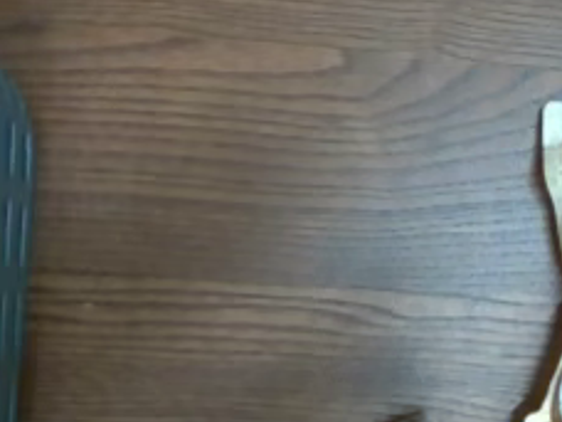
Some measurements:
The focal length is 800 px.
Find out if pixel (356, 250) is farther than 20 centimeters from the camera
Yes.
